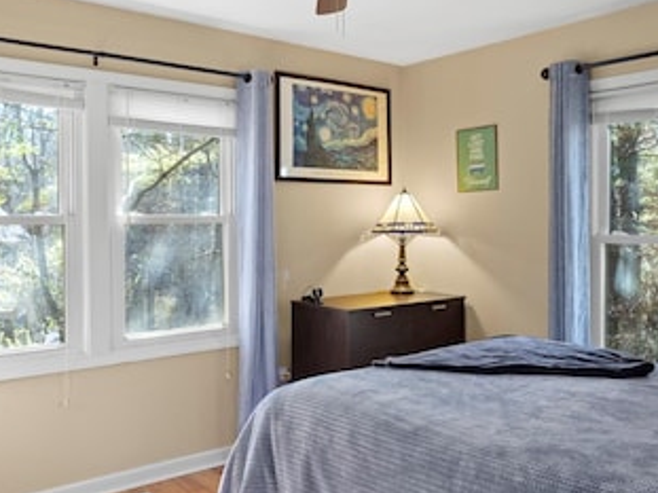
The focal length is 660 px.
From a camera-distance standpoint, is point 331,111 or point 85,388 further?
point 331,111

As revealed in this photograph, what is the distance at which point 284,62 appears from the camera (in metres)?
4.02

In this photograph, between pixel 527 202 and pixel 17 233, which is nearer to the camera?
pixel 17 233

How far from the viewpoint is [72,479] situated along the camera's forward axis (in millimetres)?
3149

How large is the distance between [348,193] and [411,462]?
9.24 ft

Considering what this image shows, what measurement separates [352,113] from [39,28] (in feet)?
6.52

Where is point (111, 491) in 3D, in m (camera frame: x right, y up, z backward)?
(-1.11, -1.25, -3.25)

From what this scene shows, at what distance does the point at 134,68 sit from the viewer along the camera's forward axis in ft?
11.1

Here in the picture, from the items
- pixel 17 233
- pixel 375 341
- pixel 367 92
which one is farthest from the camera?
pixel 367 92

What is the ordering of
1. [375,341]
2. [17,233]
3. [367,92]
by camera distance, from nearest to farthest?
[17,233] < [375,341] < [367,92]

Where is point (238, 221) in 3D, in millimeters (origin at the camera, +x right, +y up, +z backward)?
(-519, 139, -3698)

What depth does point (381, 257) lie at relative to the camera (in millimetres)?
4558

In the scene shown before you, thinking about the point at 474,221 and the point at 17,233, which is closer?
the point at 17,233

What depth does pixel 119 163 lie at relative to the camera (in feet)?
11.0

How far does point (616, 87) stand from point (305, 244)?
6.26ft

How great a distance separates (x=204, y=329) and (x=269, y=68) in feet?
5.18

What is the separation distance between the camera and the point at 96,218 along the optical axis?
324 cm

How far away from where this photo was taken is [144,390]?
3.42 metres

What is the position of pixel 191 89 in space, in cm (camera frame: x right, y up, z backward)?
(-76, 85, -359)

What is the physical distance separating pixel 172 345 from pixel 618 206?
2523 millimetres

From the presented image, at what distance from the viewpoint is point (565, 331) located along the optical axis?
358 centimetres

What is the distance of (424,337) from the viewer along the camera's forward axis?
4.02 m

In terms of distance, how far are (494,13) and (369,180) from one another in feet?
4.32
